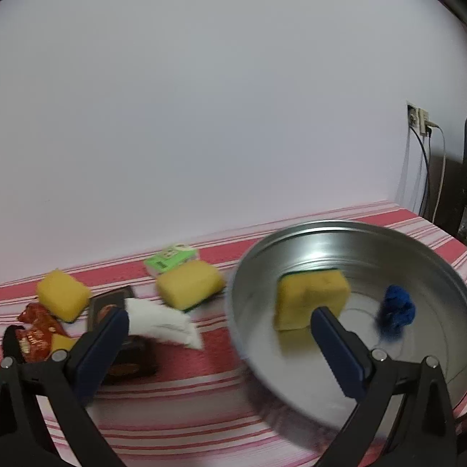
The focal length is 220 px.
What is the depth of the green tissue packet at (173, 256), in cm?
31.3
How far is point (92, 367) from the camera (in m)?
0.06
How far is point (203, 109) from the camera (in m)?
0.27
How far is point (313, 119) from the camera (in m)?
0.31
